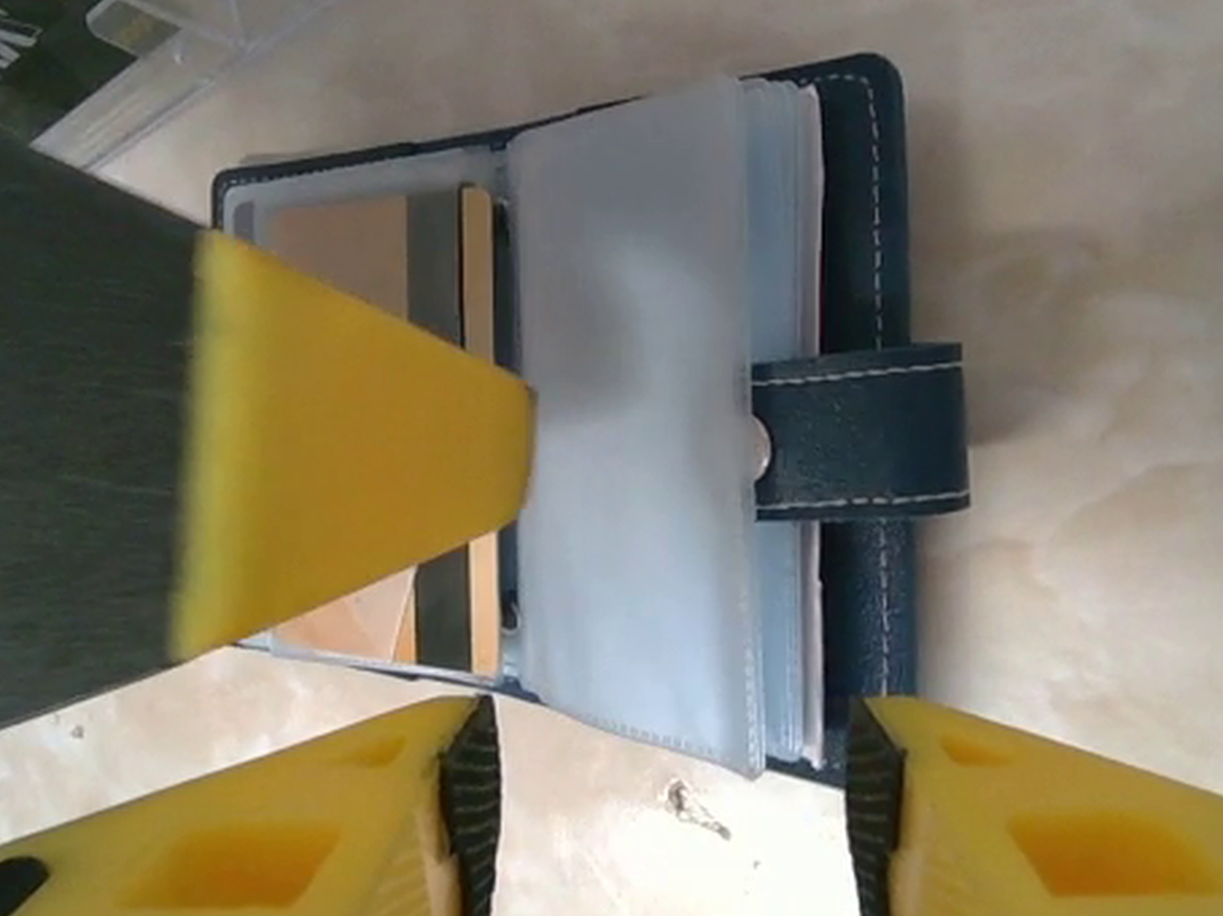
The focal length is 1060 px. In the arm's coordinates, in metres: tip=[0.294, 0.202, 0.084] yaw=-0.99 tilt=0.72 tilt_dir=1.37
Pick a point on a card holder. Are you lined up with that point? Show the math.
Card holder: pixel (804, 634)
Going straight down, the gripper lands at: (904, 617)
Offset right in the image ≈ -0.013 m
Offset up in the image ≈ -0.003 m
Image right, in the arm's axes = (cos(yaw), sin(yaw)) = (cos(-0.99), sin(-0.99)) = (0.549, -0.836)
Image up, in the arm's axes = (-sin(yaw), cos(yaw)) = (0.836, 0.549)
Move = offset right × image right + offset up × image up = -0.013 × (0.549, -0.836) + (-0.003) × (0.836, 0.549) = (-0.010, 0.009) m
Goal = tip + move = (0.294, 0.202) + (-0.010, 0.009) = (0.284, 0.211) m
Length of the move = √((-0.010)² + 0.009²) = 0.013 m
Lined up (within 0.02 m)? 0.013 < 0.02, so yes
